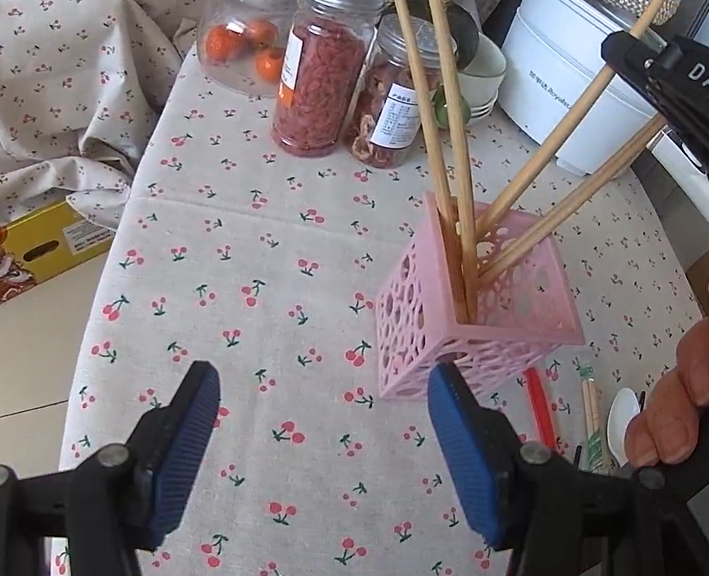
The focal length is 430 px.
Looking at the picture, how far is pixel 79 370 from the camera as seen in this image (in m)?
0.21

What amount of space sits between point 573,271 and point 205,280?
0.31m

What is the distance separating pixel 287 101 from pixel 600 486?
304 millimetres

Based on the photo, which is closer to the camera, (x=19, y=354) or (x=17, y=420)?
(x=17, y=420)

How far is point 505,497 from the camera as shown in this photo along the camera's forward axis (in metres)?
0.07

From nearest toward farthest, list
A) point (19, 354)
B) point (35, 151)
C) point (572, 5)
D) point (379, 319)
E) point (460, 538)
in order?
point (460, 538) → point (379, 319) → point (572, 5) → point (35, 151) → point (19, 354)

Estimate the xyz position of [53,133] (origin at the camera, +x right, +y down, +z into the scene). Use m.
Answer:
(-0.360, -0.182, 0.395)

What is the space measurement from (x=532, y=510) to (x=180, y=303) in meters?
0.22

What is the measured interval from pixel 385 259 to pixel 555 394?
0.16 m

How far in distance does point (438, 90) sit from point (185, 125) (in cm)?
21.1

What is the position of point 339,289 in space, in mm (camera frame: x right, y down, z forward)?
(-9, 1, 277)

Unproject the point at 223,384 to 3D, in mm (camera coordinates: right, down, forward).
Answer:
(-72, 54, 226)

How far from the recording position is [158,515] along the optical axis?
0.217 ft

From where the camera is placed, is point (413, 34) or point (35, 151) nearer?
point (413, 34)

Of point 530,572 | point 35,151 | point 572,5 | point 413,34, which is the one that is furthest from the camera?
point 35,151

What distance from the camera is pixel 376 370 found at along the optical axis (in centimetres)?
25.6

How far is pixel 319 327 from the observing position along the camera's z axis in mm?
261

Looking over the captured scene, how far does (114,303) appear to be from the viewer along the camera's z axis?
0.748ft

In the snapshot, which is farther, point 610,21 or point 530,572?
point 610,21

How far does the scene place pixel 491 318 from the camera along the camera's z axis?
0.833 feet

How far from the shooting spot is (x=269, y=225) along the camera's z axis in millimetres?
288

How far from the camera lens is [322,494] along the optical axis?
0.685ft

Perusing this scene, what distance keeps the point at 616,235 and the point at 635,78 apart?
323 mm
